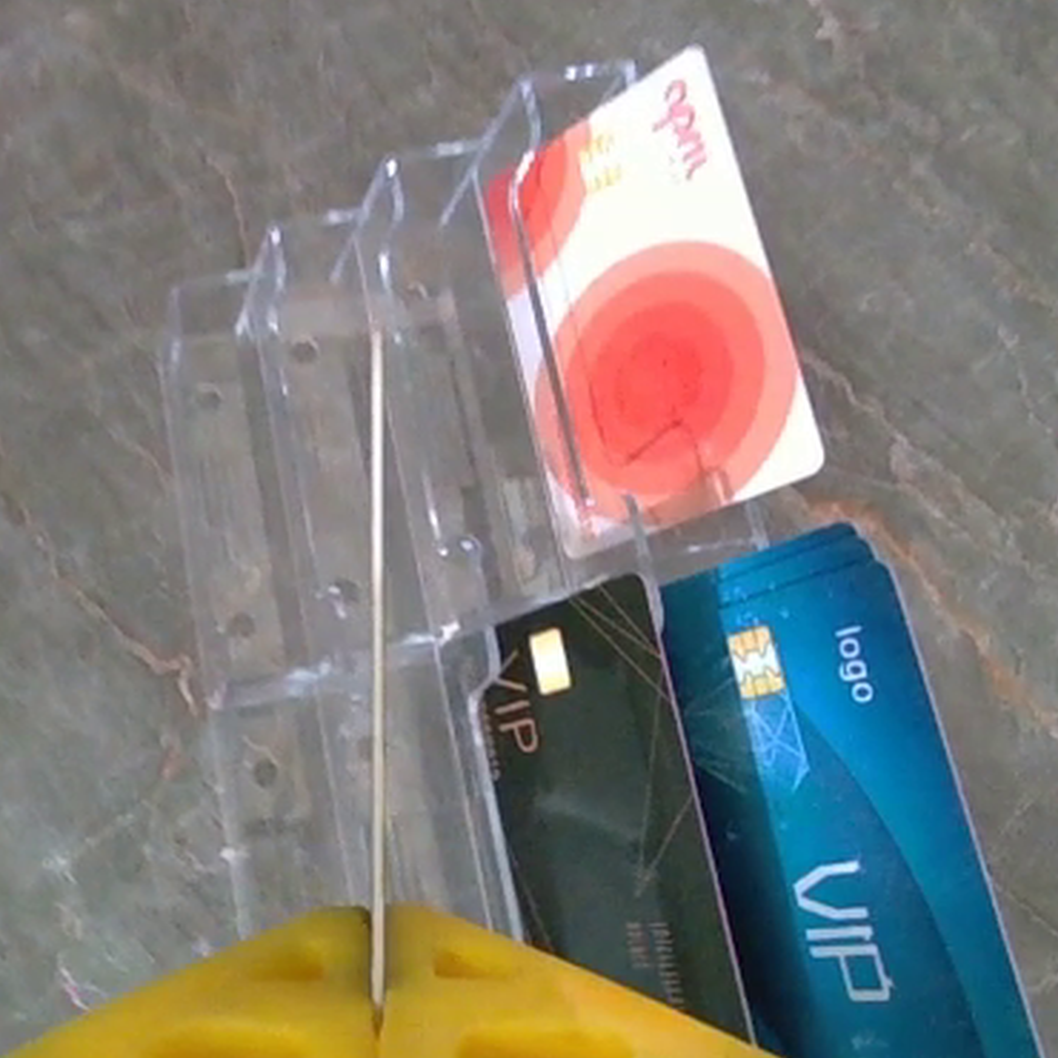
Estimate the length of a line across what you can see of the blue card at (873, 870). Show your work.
True size: about 4.1 cm
Edge pixels: (729, 916), (972, 840)
Size in the image = sqrt((972 - 729)^2 + (916 - 840)^2) = 255 px
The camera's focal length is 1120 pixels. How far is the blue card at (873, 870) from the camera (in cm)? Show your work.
Distance from the camera = focal length * true size / size in the image = 1120 * 4.1 / 255 = 18.0 cm
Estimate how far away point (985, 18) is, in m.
0.36
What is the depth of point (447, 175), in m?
0.32
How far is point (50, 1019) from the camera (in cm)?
25.2
